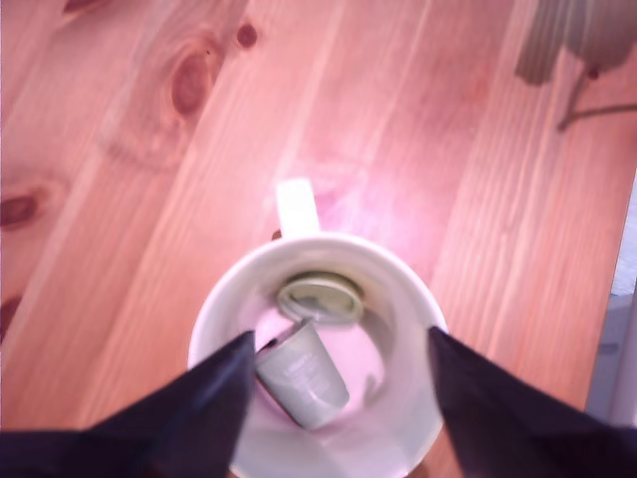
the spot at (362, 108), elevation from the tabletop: 0.0 cm
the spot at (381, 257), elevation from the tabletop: 7.7 cm
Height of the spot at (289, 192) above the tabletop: 6.6 cm
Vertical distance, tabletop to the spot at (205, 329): 7.8 cm
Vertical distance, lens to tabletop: 22.0 cm
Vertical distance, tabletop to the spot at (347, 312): 1.6 cm
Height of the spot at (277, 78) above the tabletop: 0.0 cm
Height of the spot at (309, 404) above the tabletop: 4.5 cm
